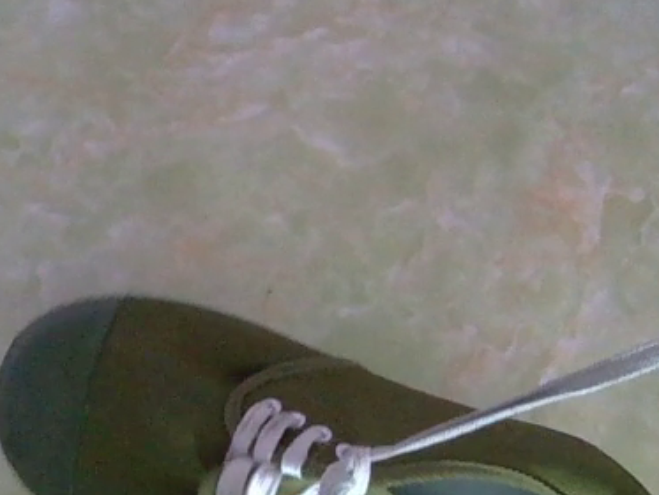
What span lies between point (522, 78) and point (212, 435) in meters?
0.31

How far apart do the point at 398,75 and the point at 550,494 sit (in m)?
0.27

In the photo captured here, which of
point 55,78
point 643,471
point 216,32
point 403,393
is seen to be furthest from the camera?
point 216,32

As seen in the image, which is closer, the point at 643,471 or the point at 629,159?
the point at 643,471

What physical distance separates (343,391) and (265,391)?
1.11 inches

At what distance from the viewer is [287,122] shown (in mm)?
402

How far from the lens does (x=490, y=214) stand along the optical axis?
0.40m

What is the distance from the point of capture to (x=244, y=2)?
1.421 feet

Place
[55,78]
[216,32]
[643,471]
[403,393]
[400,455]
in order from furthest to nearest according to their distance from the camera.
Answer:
[216,32], [55,78], [643,471], [403,393], [400,455]

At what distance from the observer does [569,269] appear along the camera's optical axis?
1.278 ft

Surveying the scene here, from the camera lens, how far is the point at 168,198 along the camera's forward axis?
0.37 meters

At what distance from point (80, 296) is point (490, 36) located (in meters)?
0.30

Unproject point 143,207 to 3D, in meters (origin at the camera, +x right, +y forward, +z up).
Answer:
(-0.098, 0.367, 0.021)

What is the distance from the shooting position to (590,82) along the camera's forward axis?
44.7cm

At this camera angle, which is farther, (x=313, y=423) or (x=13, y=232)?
(x=13, y=232)

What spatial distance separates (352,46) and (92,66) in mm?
154

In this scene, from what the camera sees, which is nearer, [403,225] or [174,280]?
[174,280]

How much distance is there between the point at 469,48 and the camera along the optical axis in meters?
0.44

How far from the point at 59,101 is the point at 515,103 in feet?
0.88

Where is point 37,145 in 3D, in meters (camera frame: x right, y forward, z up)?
(-0.157, 0.373, 0.055)

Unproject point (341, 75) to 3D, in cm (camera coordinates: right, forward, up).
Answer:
(0.7, 42.1, 10.3)

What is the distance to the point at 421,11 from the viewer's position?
45.1 cm

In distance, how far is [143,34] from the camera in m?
0.41
